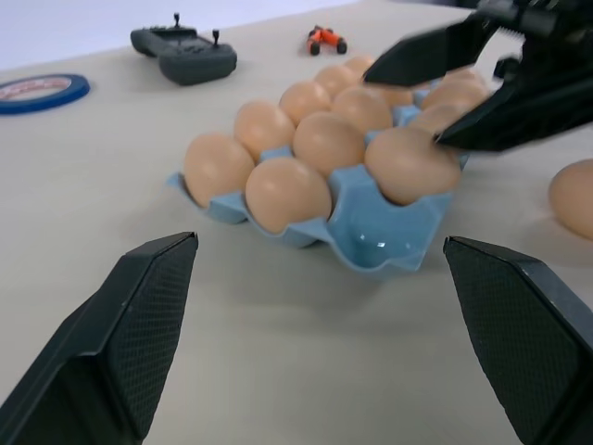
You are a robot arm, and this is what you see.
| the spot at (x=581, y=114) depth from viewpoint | 14.0 cm |
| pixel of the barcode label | No barcode label in this image |
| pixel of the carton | (x=371, y=250) |
